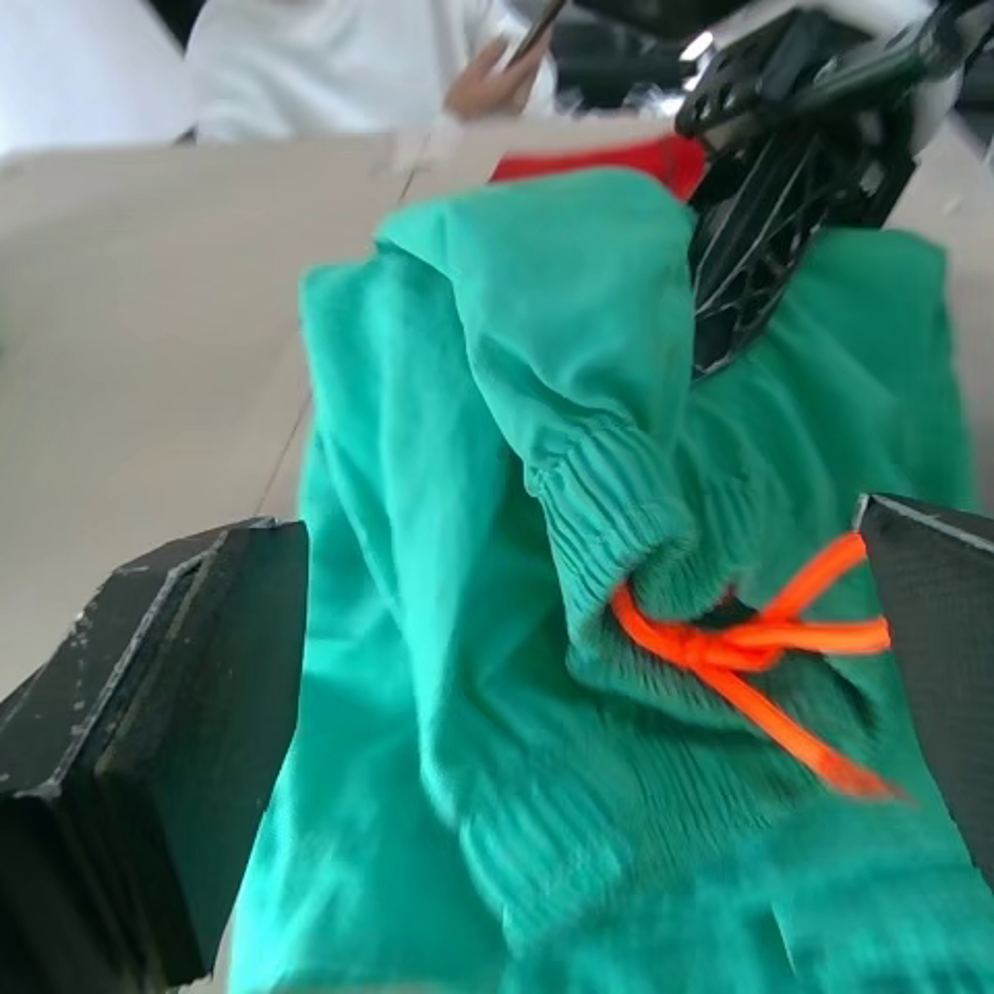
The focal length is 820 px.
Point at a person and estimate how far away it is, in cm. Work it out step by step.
Position in the image: (375, 65)
Edges: (191, 71), (553, 71)
Size in pixels = 553 - 191 = 362 px
Physical size ~ 40.2 cm
Distance = focal length * physical size / size in pixels = 820 * 40.2 / 362 = 91.1 cm
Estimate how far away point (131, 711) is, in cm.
6.1
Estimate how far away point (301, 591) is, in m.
0.10
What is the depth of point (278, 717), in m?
0.09
